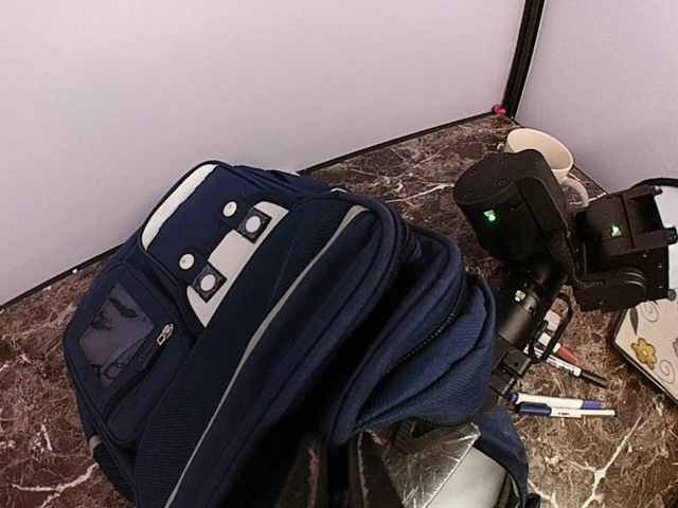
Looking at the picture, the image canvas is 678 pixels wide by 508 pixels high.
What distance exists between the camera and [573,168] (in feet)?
1.951

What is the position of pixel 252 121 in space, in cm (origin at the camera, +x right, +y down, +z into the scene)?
(-11.2, -19.5, 49.7)

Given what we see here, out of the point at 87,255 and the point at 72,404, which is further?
the point at 87,255

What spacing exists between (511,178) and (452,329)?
0.144 meters

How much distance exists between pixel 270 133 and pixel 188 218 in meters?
0.243

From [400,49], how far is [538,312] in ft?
1.584

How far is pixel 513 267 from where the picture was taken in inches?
9.45

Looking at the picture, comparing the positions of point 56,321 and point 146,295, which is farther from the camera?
point 56,321

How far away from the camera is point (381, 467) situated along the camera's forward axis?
0.233 feet

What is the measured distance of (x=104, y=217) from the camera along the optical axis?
46.8 centimetres

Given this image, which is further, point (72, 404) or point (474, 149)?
point (474, 149)

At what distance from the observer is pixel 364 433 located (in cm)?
8.6

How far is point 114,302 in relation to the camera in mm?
322

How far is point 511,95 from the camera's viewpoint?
2.371ft

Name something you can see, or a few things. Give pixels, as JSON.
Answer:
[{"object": "student bag", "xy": [265, 318]}]

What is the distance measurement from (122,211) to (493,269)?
0.534m

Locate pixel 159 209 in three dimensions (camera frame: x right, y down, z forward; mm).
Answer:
(-183, -50, 359)

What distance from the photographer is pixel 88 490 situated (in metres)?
0.283
